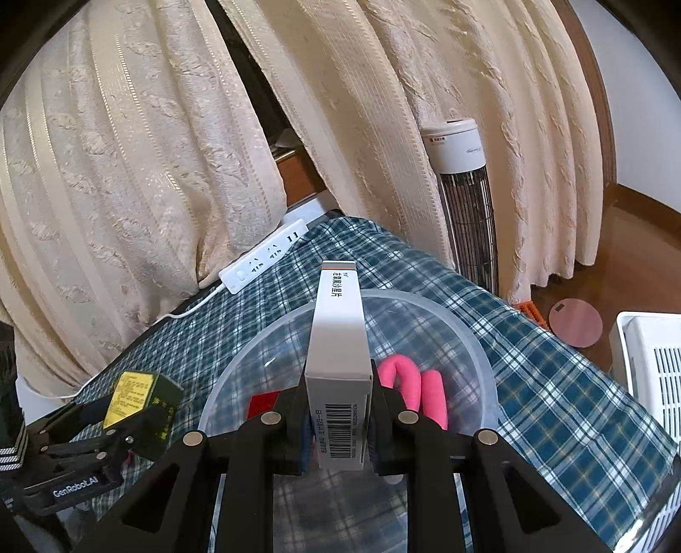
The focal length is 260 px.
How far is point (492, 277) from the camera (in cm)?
63.0
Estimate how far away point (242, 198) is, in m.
0.377
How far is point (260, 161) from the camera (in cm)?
37.9
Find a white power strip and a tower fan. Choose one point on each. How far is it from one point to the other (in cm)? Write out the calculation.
White power strip: pixel (270, 250), depth ≈ 46.4 cm
Tower fan: pixel (455, 150), depth ≈ 40.2 cm
Offset in the image plane ≈ 39.2 cm
Depth offset = 46.4 − 40.2 = 6.2 cm
Straight-line distance = √(offset in the image plane² + depth offset²) = √(39.2² + 6.2²) = 39.7 cm
